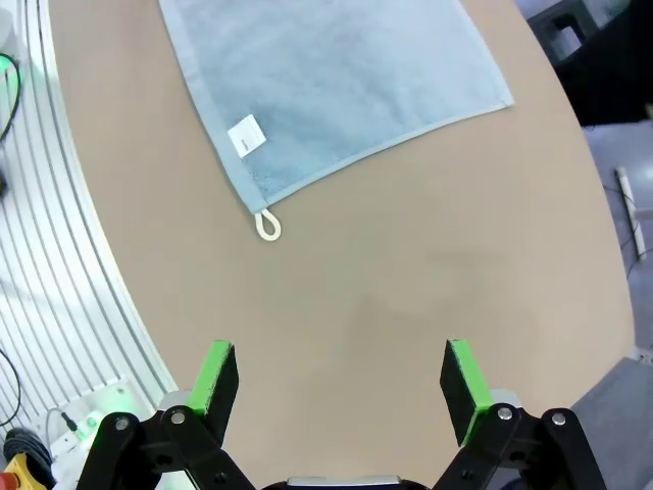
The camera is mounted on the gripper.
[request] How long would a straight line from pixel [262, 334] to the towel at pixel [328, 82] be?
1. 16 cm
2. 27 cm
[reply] 2
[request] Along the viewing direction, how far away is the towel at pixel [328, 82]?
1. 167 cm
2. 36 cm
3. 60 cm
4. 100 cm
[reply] 2
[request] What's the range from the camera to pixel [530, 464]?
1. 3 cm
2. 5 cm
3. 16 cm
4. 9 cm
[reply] 4
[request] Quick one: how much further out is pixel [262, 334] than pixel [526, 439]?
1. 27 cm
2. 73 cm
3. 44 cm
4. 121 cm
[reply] 1
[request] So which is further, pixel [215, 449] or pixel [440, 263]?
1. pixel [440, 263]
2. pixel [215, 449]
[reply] 1
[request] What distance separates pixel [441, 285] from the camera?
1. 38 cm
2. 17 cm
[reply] 1
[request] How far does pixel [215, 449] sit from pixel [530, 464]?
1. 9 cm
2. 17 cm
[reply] 1
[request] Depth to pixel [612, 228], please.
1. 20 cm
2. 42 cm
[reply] 2
